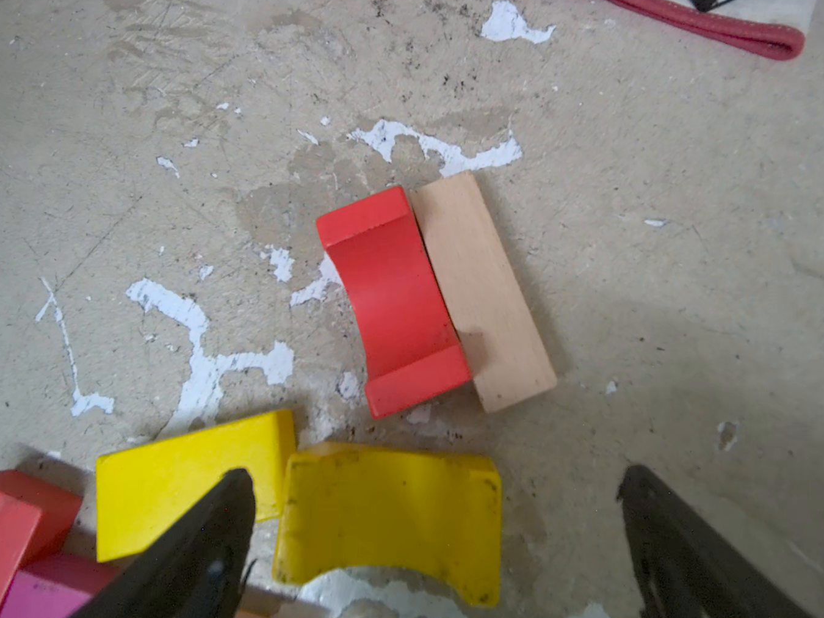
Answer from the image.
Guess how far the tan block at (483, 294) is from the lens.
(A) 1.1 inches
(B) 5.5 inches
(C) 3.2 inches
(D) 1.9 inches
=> B
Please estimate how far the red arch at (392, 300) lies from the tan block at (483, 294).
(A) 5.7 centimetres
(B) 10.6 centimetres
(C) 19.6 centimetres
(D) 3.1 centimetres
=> D
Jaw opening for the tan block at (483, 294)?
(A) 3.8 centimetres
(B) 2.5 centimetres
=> B
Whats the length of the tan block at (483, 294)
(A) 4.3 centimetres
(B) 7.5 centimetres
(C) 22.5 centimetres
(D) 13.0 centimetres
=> B
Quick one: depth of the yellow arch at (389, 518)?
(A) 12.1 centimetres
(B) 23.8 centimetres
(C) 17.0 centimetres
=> A
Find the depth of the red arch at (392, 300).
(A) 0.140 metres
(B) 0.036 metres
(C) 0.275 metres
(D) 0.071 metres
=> A
